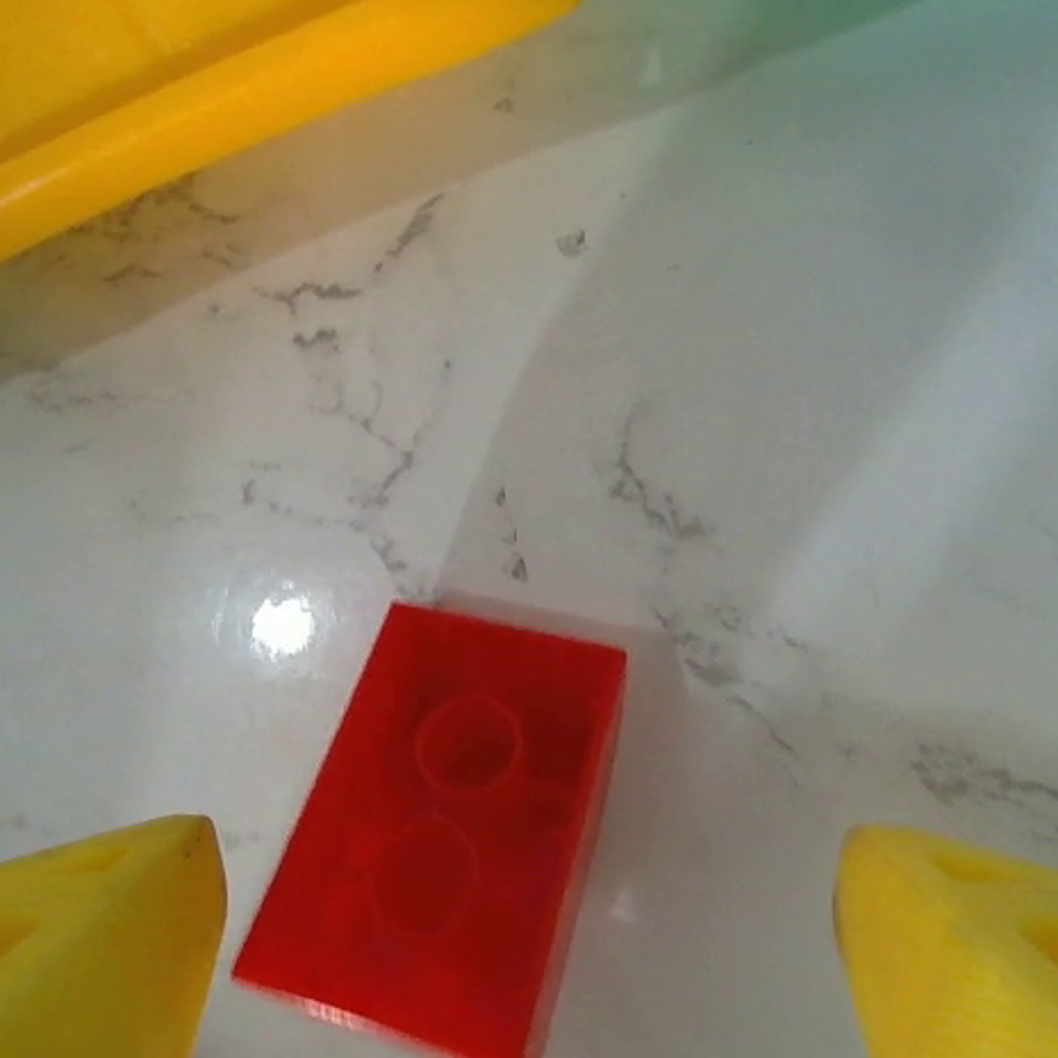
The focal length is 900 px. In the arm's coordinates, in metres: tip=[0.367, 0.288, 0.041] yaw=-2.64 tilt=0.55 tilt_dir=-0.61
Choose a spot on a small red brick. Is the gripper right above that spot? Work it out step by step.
Small red brick: at (437, 847)
Going straight down, the gripper lands at: (537, 862)
Error right in the picture ≈ -0.011 m
Error up in the picture ≈ 0.000 m
Picture right, in the arm's axes = (cos(yaw), sin(yaw)) = (cos(-2.64), sin(-2.64)) = (-0.877, -0.481)
Picture up, in the arm's axes = (-sin(yaw), cos(yaw)) = (0.481, -0.877)
Move = error right × picture right + error up × picture up = -0.011 × (-0.877, -0.481) + 0.000 × (0.481, -0.877) = (0.010, 0.005) m
Target = tip + move = (0.367, 0.288) + (0.010, 0.005) = (0.377, 0.293) m
Length of the move = √(0.010² + 0.005²) = 0.011 m
Lined up (within 0.02 m)? 0.011 < 0.02, so yes
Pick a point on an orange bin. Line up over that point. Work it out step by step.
Orange bin: at (137, 85)
Going straight down, the gripper lands at: (537, 862)
Error right in the picture ≈ -0.043 m
Error up in the picture ≈ 0.085 m
Picture right, in the arm's axes = (cos(yaw), sin(yaw)) = (cos(-2.64), sin(-2.64)) = (-0.877, -0.481)
Picture up, in the arm's axes = (-sin(yaw), cos(yaw)) = (0.481, -0.877)
Move = error right × picture right + error up × picture up = -0.043 × (-0.877, -0.481) + 0.085 × (0.481, -0.877) = (0.079, -0.054) m
Target = tip + move = (0.367, 0.288) + (0.079, -0.054) = (0.446, 0.234) m
Length of the move = √(0.079² + (-0.054)²) = 0.096 m
Already lined up (within 0.02 m)? 0.096 ≥ 0.02, so no
